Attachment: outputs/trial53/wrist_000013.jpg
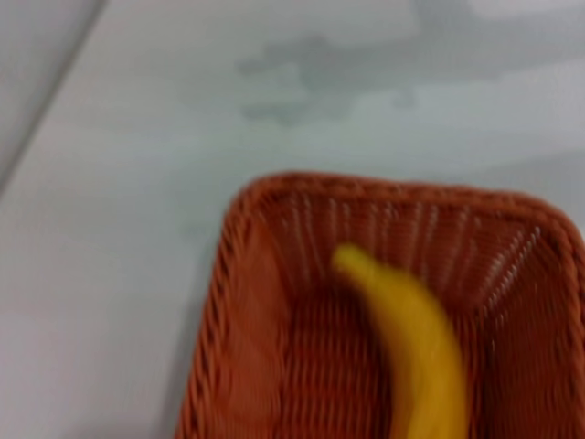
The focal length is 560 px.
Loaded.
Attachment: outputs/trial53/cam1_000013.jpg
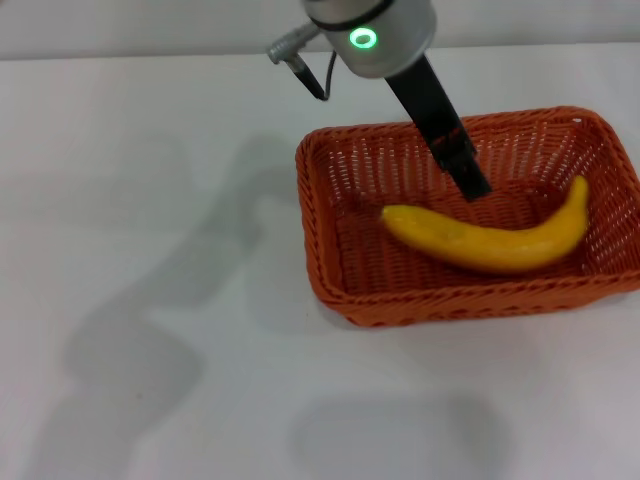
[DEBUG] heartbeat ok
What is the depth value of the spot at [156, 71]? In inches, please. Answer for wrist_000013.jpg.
Depth: 19.6 in.
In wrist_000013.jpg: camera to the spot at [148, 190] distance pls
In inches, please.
The depth is 17.3 in.
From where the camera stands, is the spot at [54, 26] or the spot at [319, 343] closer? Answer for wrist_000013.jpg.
Looks like the spot at [319, 343].
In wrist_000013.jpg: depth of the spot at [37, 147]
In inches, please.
Estimated at 18.3 in.
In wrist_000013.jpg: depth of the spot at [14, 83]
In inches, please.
17.4 in or so.
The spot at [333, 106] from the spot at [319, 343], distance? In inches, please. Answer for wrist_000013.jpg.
I'd say 7.8 in.
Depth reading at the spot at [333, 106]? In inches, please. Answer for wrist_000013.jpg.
It's 18.2 in away.
